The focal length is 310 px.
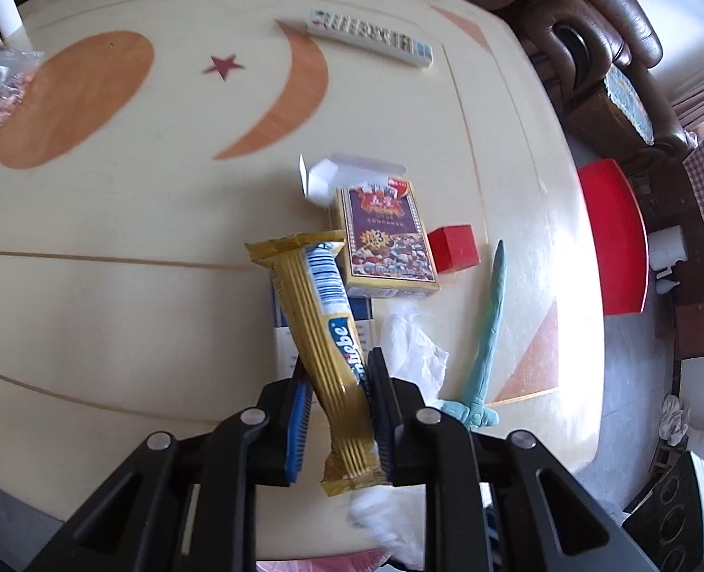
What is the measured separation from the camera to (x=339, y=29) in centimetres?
24.1

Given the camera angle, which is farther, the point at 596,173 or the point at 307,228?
the point at 596,173

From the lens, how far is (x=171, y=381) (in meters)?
0.168

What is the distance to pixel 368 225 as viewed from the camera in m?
0.186

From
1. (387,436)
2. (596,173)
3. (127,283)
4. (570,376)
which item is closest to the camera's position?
(387,436)

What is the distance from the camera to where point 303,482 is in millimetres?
180

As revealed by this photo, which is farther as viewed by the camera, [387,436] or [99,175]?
[99,175]

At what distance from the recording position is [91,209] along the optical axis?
166mm

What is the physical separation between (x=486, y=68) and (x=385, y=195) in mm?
322

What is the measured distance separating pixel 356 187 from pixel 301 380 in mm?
140

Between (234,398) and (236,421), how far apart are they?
11.7 centimetres

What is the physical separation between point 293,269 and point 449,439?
0.262 feet

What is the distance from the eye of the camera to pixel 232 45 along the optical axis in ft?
0.731

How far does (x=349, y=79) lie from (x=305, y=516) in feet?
1.213

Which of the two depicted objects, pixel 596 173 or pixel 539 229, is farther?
pixel 596 173

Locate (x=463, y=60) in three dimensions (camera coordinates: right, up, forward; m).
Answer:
(0.151, 0.298, 0.316)

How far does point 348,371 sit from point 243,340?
106 mm

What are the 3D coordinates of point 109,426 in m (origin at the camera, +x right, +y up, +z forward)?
(-0.162, -0.096, 0.147)

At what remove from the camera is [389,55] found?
0.268 metres

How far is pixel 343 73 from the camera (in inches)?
9.86

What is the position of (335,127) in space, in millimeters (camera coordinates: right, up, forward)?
(-13, 131, 235)

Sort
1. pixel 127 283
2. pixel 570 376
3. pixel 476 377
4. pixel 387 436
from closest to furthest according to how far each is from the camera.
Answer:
pixel 387 436 → pixel 127 283 → pixel 476 377 → pixel 570 376

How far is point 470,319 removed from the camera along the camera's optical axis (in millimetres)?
240
